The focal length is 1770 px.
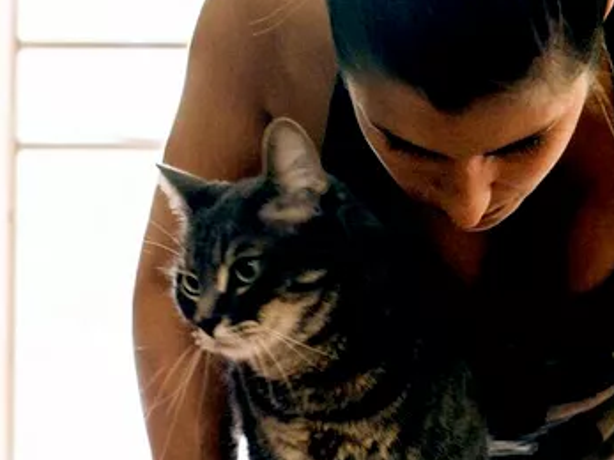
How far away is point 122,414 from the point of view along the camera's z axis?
3289 mm

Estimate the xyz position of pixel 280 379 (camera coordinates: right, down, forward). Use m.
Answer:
(-0.02, 0.10, 1.21)

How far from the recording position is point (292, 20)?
4.09ft

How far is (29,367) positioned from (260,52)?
2146 millimetres

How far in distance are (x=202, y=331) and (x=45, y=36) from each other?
2252 millimetres

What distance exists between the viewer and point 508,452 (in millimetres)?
1530

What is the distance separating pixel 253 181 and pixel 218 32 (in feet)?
0.46

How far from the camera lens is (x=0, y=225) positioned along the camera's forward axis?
321cm

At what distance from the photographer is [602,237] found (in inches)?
50.9

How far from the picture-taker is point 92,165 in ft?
10.9

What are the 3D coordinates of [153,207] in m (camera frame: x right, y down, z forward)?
(-0.12, -0.02, 1.37)

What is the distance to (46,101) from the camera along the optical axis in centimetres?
336

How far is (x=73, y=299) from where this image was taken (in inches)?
131

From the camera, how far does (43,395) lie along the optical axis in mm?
3325

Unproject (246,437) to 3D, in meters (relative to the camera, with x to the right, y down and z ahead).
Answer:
(-0.04, 0.15, 1.25)
